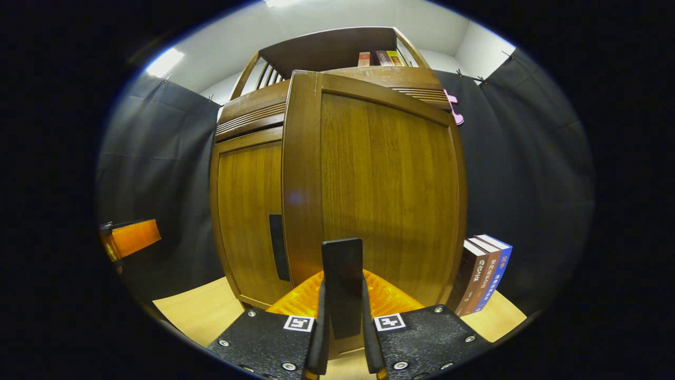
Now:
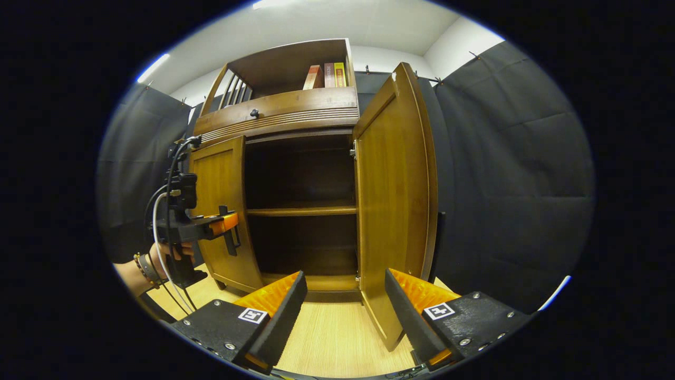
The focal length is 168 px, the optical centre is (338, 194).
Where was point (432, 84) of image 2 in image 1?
[477, 83]
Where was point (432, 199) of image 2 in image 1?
moved
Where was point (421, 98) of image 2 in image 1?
moved
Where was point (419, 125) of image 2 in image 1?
moved
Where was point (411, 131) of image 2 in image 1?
moved
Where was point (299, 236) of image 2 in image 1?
hidden
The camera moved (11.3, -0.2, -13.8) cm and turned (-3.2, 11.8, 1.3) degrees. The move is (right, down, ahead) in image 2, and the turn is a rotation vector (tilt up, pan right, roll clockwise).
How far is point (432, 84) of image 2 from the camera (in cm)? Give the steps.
Match in image 1: (477, 83)
Lens distortion: too large to triangulate
Estimated depth: about 85.9 cm
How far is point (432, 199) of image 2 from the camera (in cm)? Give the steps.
Match in image 1: it moved, so can't triangulate
Estimated depth: about 12.1 cm
